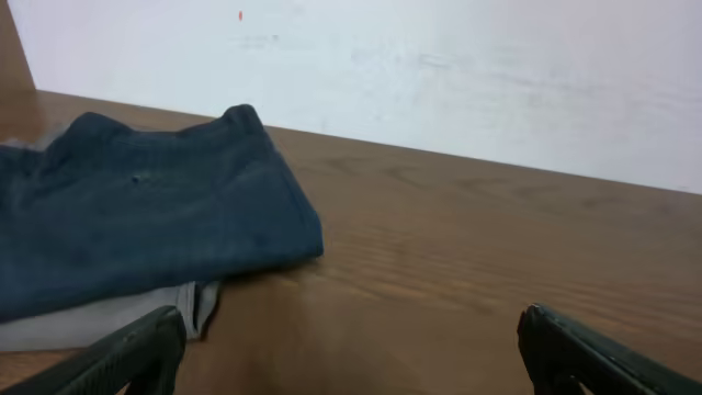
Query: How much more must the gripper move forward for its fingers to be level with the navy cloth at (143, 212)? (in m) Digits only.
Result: 0.174
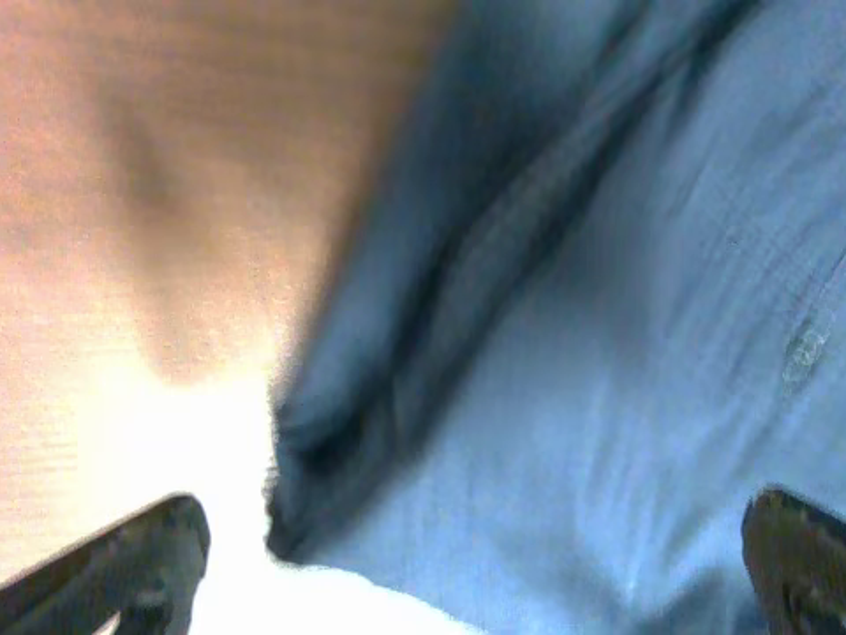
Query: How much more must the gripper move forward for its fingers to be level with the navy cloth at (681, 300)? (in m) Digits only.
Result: 0.120
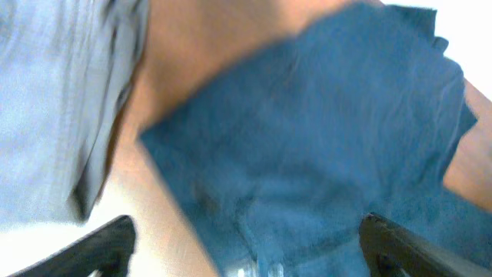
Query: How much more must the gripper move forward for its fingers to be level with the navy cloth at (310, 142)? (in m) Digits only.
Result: 0.203
